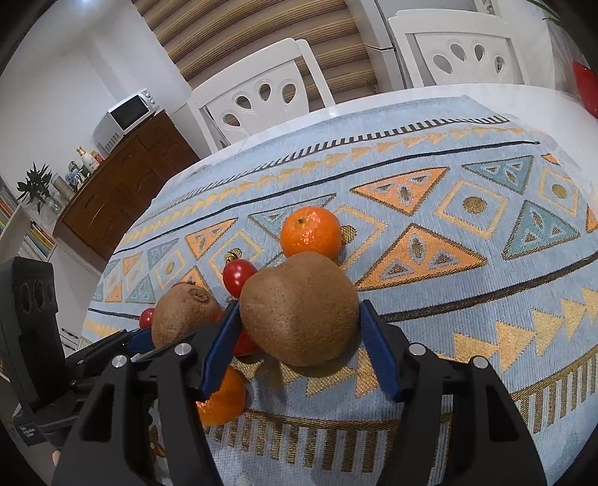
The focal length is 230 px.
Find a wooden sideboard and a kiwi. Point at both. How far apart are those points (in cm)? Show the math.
Wooden sideboard: pixel (154, 152), depth ≈ 124.6 cm
Kiwi: pixel (299, 307), depth ≈ 9.5 cm
Gap in the image plane ≈ 118.8 cm
Depth gap = 124.6 − 9.5 = 115.1 cm
Straight-line distance = √(gap in the image plane² + depth gap²) = √(118.8² + 115.1²) = 165.4 cm
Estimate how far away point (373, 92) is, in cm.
128.6
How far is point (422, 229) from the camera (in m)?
0.136
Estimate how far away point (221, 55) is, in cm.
113.0
